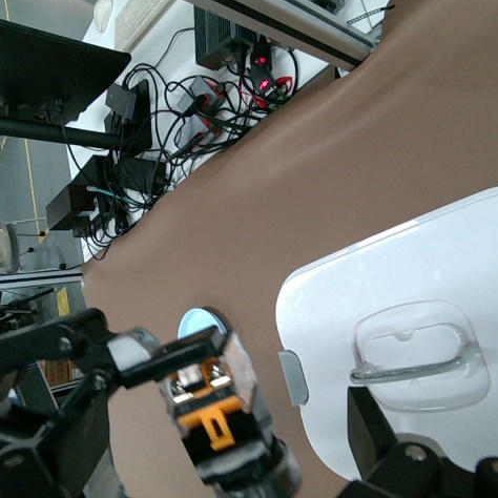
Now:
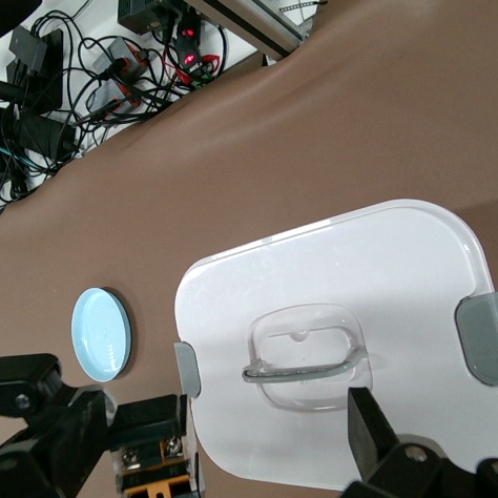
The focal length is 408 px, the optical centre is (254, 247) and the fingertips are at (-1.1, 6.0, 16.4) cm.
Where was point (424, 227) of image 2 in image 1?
out of view
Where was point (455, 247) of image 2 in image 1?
out of view
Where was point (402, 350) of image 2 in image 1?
out of view
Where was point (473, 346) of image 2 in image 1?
out of view
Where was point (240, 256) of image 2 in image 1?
[335, 263]
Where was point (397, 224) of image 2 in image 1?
out of view
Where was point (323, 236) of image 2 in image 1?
[418, 234]
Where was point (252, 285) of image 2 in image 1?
[350, 289]
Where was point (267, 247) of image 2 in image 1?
[361, 250]
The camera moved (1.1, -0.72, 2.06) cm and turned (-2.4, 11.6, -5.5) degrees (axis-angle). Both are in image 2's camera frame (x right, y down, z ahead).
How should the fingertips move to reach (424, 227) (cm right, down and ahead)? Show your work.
Same point in image 1: out of view, so can't triangulate
Estimated depth ≈ 31.2 cm
Right of the camera = (x - centre x) · depth / focal length = (424 - 254) · 31.2 / 408 = 13.0 cm
Down from the camera = (y - centre y) · depth / focal length = (227 - 247) · 31.2 / 408 = -1.5 cm
Offset = (right, down, depth) - fingertips = (13.0, -1.5, 31.2) - (-1.1, 6.0, 16.4) = (14.1, -7.5, 14.8) cm
Between the fingers? no
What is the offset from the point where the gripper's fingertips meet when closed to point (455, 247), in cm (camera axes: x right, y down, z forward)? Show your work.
Same point in image 1: out of view, so can't triangulate
Estimated depth ≈ 30.1 cm
Right of the camera = (x - centre x) · depth / focal length = (455 - 254) · 30.1 / 408 = 14.8 cm
Down from the camera = (y - centre y) · depth / focal length = (247 - 247) · 30.1 / 408 = 0.0 cm
Offset = (right, down, depth) - fingertips = (14.8, 0.0, 30.1) - (-1.1, 6.0, 16.4) = (15.9, -6.0, 13.7) cm
Between the fingers? no
